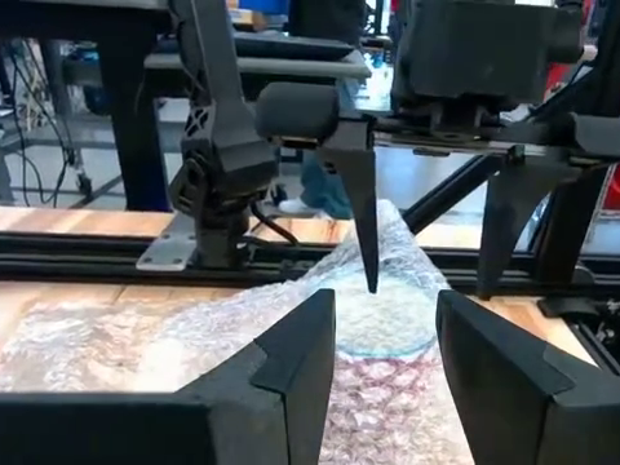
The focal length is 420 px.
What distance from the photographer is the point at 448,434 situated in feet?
0.979

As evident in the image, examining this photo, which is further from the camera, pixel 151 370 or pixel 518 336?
pixel 151 370

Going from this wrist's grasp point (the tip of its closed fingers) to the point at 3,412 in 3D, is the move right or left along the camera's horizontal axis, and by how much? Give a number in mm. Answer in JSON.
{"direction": "left", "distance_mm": 47}

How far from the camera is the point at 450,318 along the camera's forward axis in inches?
3.63

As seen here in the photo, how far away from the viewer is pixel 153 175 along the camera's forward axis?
73.2cm

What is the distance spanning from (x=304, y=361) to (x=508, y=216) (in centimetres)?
18.2

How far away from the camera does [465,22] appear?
15.2cm

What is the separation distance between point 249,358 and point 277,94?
172mm

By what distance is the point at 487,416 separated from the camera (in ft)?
0.242

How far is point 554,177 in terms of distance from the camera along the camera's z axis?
20.3cm

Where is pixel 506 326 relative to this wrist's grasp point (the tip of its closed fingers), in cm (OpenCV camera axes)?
(1.7, -0.2, -2.9)

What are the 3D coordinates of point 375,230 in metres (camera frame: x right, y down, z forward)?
(0.035, -0.001, 0.221)

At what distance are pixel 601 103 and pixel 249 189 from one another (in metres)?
0.336

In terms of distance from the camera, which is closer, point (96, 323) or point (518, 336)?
point (518, 336)

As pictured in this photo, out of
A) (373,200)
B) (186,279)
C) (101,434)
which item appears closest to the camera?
(101,434)

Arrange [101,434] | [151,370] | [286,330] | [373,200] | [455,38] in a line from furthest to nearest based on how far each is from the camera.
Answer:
[151,370], [373,200], [455,38], [286,330], [101,434]

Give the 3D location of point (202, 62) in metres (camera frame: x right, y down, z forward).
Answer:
(-0.095, -0.152, 0.386)

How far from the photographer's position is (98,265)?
50.0cm

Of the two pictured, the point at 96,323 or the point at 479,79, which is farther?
the point at 96,323

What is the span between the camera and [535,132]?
204 millimetres

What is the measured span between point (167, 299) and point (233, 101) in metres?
0.219

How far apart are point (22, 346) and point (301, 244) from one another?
0.288 metres

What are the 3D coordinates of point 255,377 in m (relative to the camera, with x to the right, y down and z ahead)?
(-0.008, 0.021, 0.062)

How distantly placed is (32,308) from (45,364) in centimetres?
10.7

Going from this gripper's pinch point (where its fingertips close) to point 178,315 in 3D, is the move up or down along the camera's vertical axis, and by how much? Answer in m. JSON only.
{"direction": "down", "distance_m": 0.063}

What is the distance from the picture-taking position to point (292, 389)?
62mm

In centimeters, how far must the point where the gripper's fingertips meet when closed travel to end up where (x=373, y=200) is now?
11.4
